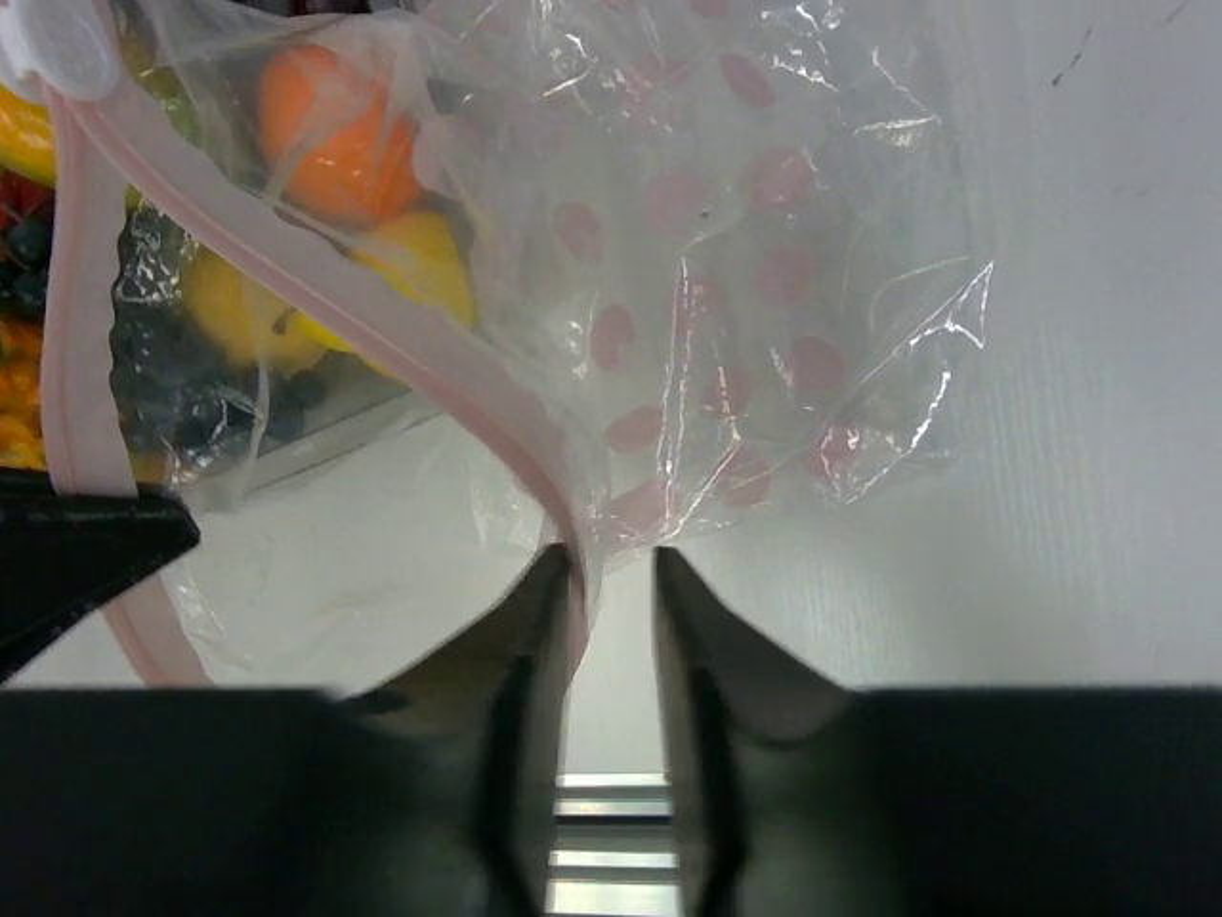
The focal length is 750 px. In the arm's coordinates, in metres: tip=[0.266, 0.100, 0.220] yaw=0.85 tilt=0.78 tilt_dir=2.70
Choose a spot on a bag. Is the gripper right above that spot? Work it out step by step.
Bag: at (468, 281)
Where the gripper would land: (734, 454)
Error right in the picture ≈ -0.104 m
Error up in the picture ≈ 0.076 m
Picture right, in the arm's axes = (cos(yaw), sin(yaw)) = (cos(0.85), sin(0.85)) = (0.660, 0.751)
Picture up, in the arm's axes = (-sin(yaw), cos(yaw)) = (-0.751, 0.660)
Move = error right · picture right + error up · picture up = -0.104 · (0.660, 0.751) + 0.076 · (-0.751, 0.660) = (-0.126, -0.028) m
Goal = tip + move = (0.266, 0.100) + (-0.126, -0.028) = (0.140, 0.072) m
Length of the move = √((-0.126)² + (-0.028)²) = 0.129 m
Lined up (within 0.02 m)? 0.129 ≥ 0.02, so no
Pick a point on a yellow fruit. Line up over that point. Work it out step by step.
Yellow fruit: at (243, 316)
Where the gripper would land: (734, 454)
Error right in the picture ≈ -0.195 m
Error up in the picture ≈ 0.063 m
Picture right, in the arm's axes = (cos(yaw), sin(yaw)) = (cos(0.85), sin(0.85)) = (0.660, 0.751)
Picture up, in the arm's axes = (-sin(yaw), cos(yaw)) = (-0.751, 0.660)
Move = error right · picture right + error up · picture up = -0.195 · (0.660, 0.751) + 0.063 · (-0.751, 0.660) = (-0.176, -0.105) m
Goal = tip + move = (0.266, 0.100) + (-0.176, -0.105) = (0.090, -0.005) m
Length of the move = √((-0.176)² + (-0.105)²) = 0.205 m
Lined up before the move (within 0.02 m)? 0.205 ≥ 0.02, so no
